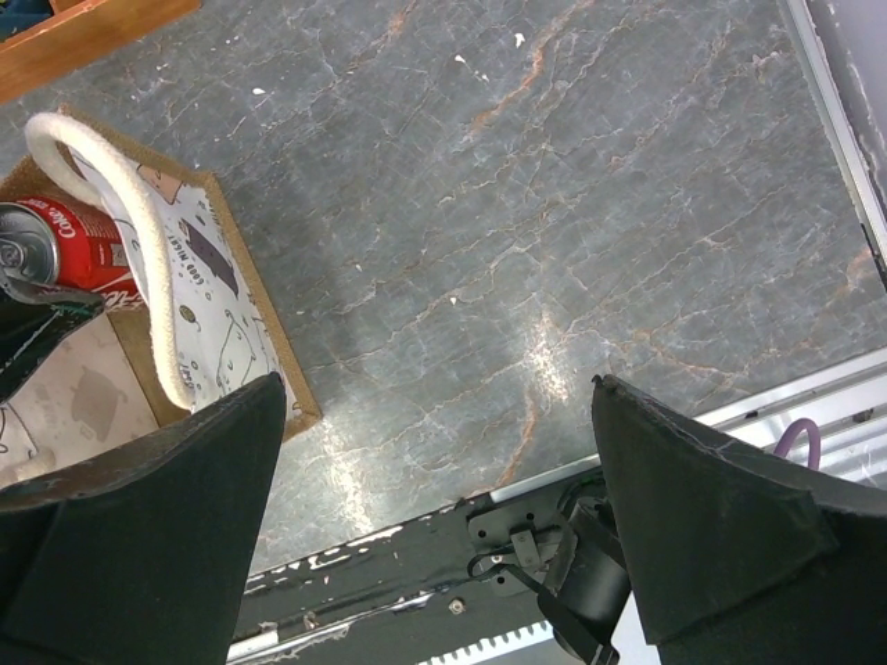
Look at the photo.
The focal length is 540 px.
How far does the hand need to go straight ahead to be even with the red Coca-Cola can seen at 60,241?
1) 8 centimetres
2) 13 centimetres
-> 2
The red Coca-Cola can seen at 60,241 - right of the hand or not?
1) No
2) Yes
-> 1
